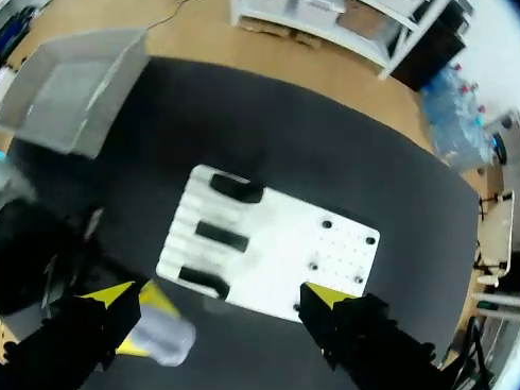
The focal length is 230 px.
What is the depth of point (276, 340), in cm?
27.6
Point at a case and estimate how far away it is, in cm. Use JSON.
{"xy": [163, 338], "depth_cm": 13.1}
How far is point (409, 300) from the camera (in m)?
0.274
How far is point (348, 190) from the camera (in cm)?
30.1
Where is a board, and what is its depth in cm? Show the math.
Position in the image: (269, 252)
Endpoints: (248, 309), (289, 195)
Span in pixels = sqrt((289 - 248)**2 + (309 - 195)**2) = 121 px
Actual span ~ 16.3 cm
Depth = focal length * actual span / span in pixels = 230 * 16.3 / 121 = 31.0 cm
